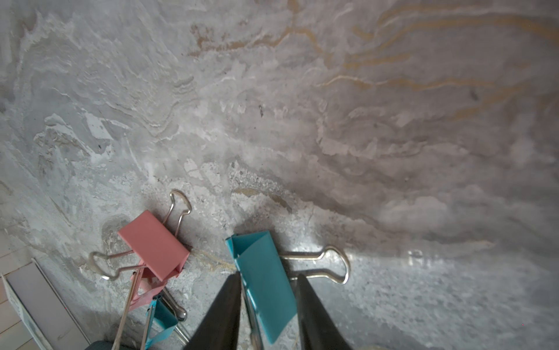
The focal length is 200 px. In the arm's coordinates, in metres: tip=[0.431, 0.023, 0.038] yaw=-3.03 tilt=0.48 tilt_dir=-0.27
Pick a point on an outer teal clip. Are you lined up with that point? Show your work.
Outer teal clip: pixel (263, 291)
Going straight down, the gripper lands at: (284, 259)
Offset right in the picture ≈ -0.006 m
Offset up in the picture ≈ -0.010 m
Picture right, in the arm's axes = (cos(yaw), sin(yaw)) = (cos(-3.03), sin(-3.03)) = (-0.994, -0.111)
Picture up, in the arm's axes = (-sin(yaw), cos(yaw)) = (0.111, -0.994)
Move = offset right × picture right + offset up × picture up = -0.006 × (-0.994, -0.111) + (-0.010) × (0.111, -0.994) = (0.005, 0.011) m
Target = tip + move = (0.431, 0.023) + (0.005, 0.011) = (0.436, 0.034) m
Distance to move = √(0.005² + 0.011²) = 0.012 m
Lined up (within 0.02 m)? 0.012 < 0.02, so yes
